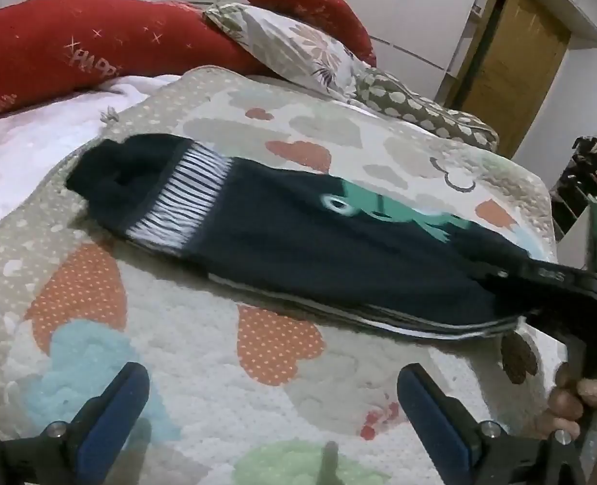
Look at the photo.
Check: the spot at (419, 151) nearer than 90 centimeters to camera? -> yes
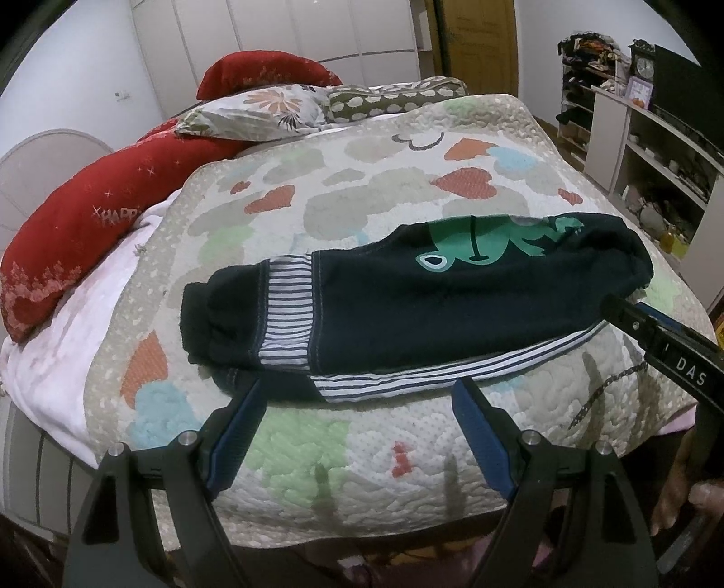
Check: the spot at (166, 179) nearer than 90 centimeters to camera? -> yes
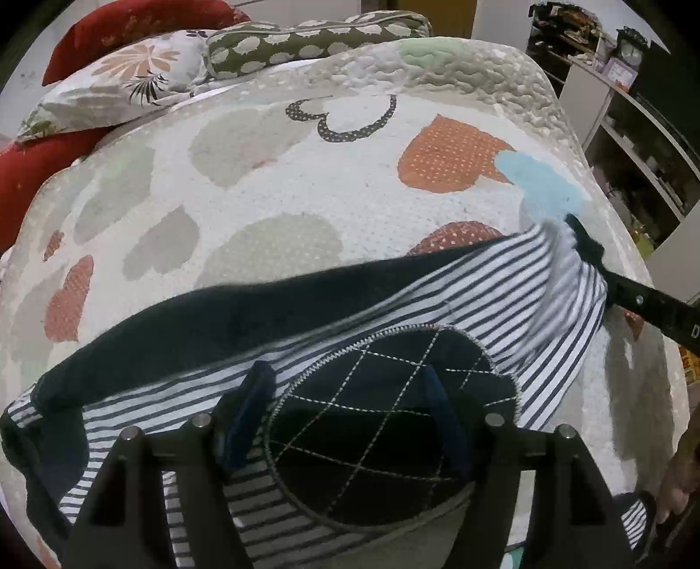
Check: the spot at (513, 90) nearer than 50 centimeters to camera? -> yes
